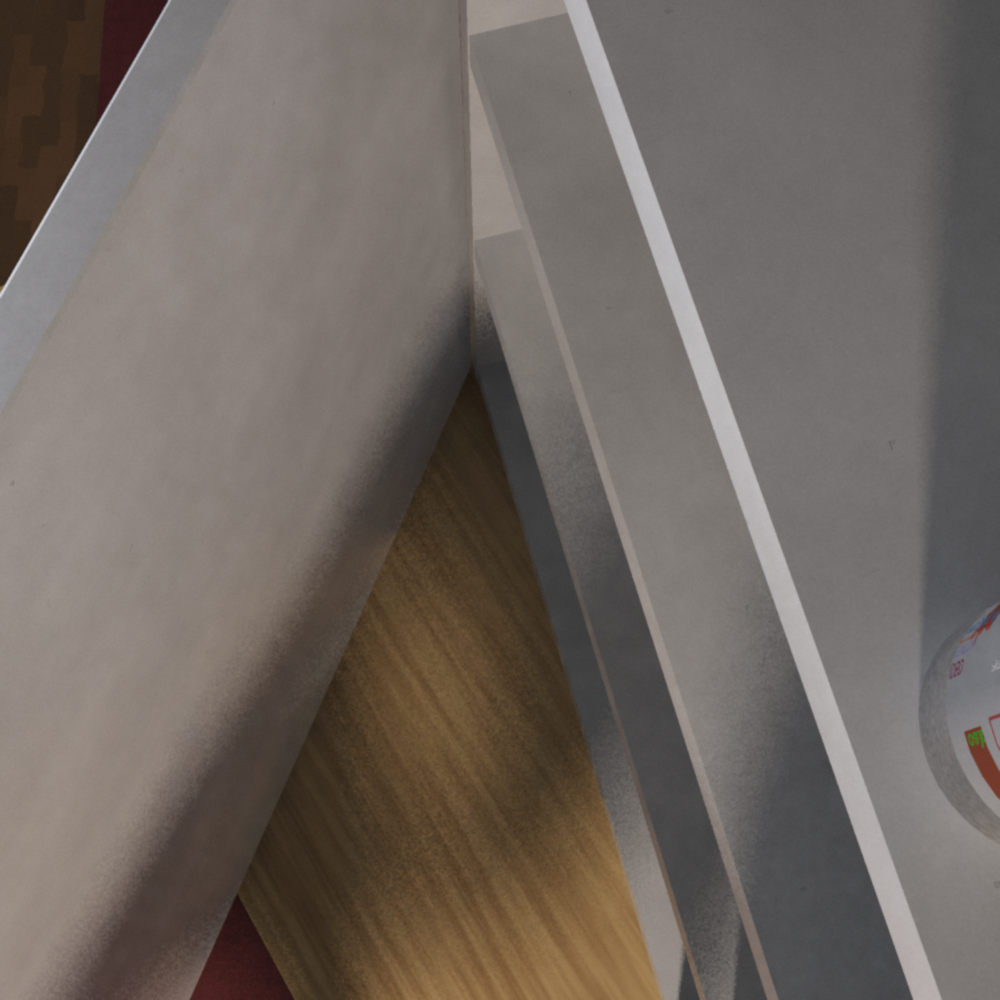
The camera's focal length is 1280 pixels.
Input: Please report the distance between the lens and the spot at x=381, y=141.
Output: roughly 42 cm
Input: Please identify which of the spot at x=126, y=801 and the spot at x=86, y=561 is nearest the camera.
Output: the spot at x=86, y=561
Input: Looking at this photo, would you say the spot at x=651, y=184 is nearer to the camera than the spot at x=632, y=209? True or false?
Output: true
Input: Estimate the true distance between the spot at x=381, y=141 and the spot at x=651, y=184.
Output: roughly 18 cm
